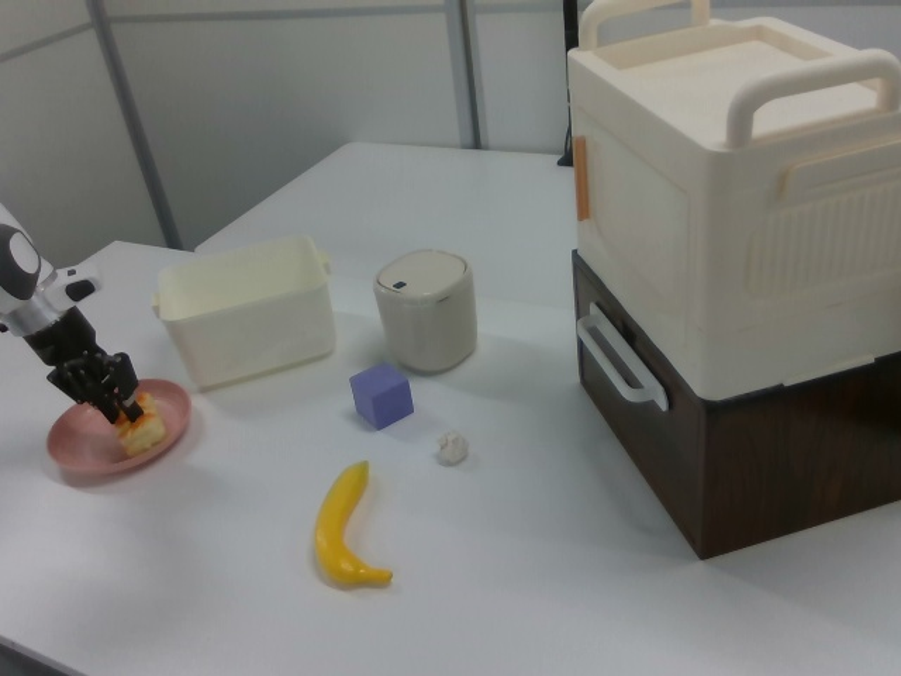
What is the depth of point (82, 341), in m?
1.097
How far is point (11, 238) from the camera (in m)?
0.964
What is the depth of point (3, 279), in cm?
93.7
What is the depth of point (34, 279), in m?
0.983
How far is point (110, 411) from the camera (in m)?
1.189
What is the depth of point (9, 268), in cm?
94.3
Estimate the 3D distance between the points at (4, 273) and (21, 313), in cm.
11.7
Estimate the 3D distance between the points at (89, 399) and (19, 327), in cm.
15.2
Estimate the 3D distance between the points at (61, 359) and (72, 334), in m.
0.036
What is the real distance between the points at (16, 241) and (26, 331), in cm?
13.6
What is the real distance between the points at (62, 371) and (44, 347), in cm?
7.3
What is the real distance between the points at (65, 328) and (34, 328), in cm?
3.6
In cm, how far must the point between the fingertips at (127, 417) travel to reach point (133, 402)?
4.1
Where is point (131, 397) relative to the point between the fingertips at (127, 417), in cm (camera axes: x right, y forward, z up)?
1.7, -3.0, 2.9
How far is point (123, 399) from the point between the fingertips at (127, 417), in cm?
4.9
